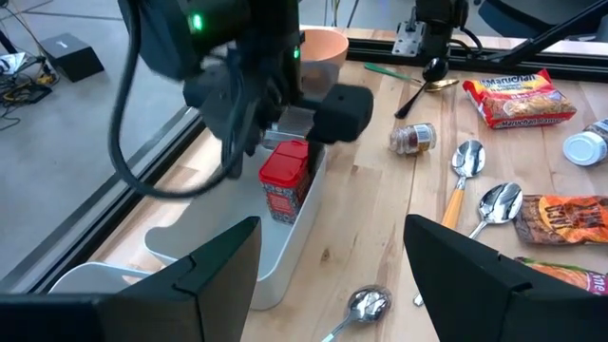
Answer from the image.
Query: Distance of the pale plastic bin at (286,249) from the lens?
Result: The distance from the camera to the pale plastic bin at (286,249) is 28.2 cm.
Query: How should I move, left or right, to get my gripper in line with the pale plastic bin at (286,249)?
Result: To line up with the pale plastic bin at (286,249), the gripper must shift left.
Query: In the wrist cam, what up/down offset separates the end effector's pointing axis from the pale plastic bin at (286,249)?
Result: To line the gripper up with the pale plastic bin at (286,249) in its own frame, it must move 10.6 cm down.
